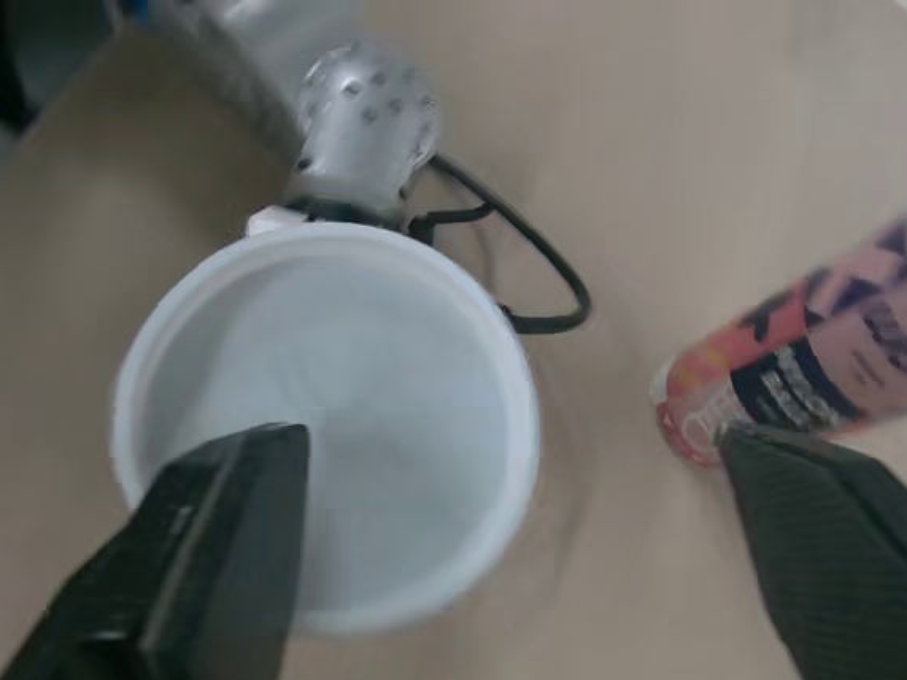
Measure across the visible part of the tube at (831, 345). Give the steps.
True size ≈ 5.8 cm
Edges: (796, 283), (874, 421)
Size in the image = √((874 − 796)² + (421 − 283)²) = 159 px
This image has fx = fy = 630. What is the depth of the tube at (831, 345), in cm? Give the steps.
Distance from the camera = focal length × true size ÷ size in the image = 630 × 5.8 ÷ 159 = 23.0 cm
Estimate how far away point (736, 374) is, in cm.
26.0
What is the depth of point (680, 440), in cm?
30.0
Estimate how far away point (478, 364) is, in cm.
10.8
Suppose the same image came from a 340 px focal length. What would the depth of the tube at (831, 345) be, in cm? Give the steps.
Distance from the camera = focal length × true size ÷ size in the image = 340 × 5.8 ÷ 159 = 12.4 cm
